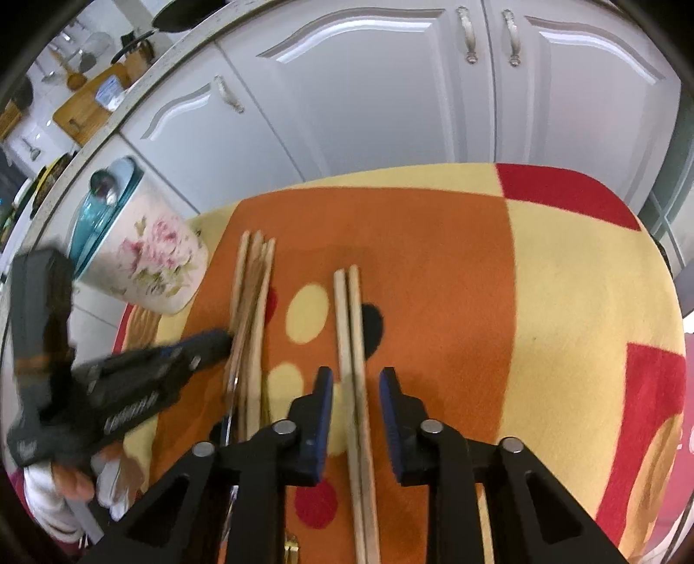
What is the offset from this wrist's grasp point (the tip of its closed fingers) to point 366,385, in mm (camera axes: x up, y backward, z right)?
(-7, -15, 8)

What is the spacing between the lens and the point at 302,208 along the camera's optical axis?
0.734ft

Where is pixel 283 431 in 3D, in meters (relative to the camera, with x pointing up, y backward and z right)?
(-0.039, -0.077, -0.021)

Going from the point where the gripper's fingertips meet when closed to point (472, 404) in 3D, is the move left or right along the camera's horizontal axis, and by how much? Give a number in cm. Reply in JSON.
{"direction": "right", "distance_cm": 6.3}

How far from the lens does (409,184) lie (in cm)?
19.5

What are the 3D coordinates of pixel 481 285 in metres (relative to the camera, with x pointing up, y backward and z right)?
(0.013, -0.145, 0.078)

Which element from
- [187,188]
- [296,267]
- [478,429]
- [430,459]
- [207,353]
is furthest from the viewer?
[187,188]

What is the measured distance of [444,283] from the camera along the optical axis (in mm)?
153

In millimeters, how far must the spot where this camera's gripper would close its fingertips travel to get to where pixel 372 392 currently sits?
20

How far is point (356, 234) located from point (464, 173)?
104 mm

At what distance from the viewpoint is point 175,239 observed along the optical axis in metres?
0.20

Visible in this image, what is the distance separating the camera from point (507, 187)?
164 millimetres

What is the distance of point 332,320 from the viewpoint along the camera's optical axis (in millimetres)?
169

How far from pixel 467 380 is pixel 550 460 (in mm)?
69

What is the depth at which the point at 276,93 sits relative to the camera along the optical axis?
37.8 cm

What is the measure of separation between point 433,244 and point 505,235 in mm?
51

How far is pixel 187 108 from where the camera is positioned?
39.5 cm

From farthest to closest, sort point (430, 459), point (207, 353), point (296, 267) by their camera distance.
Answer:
1. point (296, 267)
2. point (207, 353)
3. point (430, 459)

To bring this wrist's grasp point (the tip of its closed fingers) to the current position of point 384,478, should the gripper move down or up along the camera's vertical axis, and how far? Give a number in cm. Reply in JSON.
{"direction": "down", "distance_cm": 5.4}

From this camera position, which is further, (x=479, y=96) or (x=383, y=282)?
(x=479, y=96)

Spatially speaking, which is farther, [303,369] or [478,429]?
[303,369]

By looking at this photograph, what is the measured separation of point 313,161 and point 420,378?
56.6 cm

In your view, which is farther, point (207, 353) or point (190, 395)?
point (190, 395)

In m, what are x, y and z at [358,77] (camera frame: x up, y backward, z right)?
(0.394, -0.332, 0.016)

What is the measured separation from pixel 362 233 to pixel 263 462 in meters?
0.16

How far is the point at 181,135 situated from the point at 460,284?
72.2 cm

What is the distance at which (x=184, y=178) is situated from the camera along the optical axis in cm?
62.6
